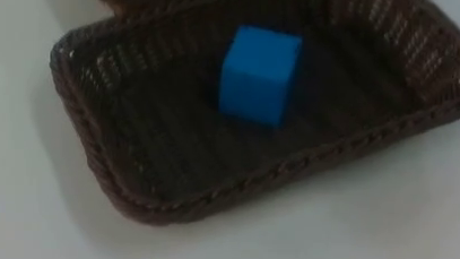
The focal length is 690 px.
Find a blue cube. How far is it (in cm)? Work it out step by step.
Position in the image: (259, 67)
Edges: (245, 117), (268, 31)
Span in the image = √((268 - 245)² + (117 - 31)²) = 89 px
Physical span ≈ 6.8 cm
Depth = focal length × physical span / span in the image = 690 × 6.8 / 89 = 52.7 cm
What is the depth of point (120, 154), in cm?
50.8
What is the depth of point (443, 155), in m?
0.529
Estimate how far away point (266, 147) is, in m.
0.528
